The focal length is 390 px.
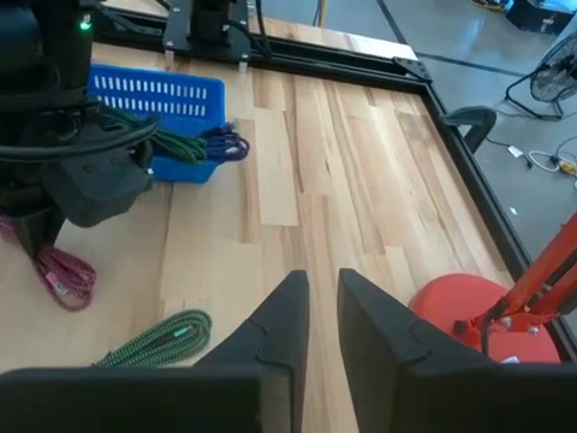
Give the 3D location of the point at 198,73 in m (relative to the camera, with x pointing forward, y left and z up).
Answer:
(0.560, 0.129, 0.205)

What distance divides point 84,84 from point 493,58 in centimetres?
368.4

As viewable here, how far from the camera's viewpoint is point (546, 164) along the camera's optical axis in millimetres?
2332

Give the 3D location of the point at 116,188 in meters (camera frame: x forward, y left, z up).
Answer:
(0.246, 0.109, 0.018)

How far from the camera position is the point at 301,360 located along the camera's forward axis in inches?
2.59

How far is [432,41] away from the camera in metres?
3.137

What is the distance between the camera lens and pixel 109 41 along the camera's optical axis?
0.554m

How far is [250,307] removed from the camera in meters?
0.351

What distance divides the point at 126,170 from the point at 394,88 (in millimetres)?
531

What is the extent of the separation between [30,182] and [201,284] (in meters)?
0.158

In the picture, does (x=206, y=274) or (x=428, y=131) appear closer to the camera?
(x=206, y=274)

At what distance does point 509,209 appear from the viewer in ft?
6.447

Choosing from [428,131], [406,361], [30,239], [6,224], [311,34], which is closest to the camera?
[406,361]

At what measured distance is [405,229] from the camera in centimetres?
46.0

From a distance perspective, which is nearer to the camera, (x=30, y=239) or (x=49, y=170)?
(x=49, y=170)

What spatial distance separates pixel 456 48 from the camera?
10.370 ft

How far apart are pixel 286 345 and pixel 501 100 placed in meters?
3.196

